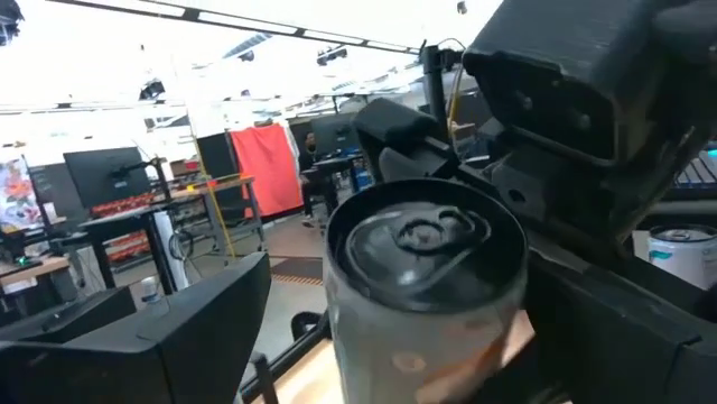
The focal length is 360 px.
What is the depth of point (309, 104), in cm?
562.3
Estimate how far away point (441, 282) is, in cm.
8.4
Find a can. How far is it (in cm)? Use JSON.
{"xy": [683, 245], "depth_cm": 35.7}
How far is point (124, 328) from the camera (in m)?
0.06
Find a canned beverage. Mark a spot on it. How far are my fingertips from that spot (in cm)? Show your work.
Where the fingertips would meet: at (395, 268), depth ≈ 11.0 cm
Canned beverage: at (427, 268), depth ≈ 8.7 cm
Forward = object depth − fingertip depth = 8.7 − 11.0 = -2.3 cm
Right of the fingertips ≈ 0.6 cm
Down from the fingertips ≈ -0.4 cm
Total distance = √(forward² + right² + down²) = √((-2.3)² + 0.6² + (-0.4)²) = 2.4 cm
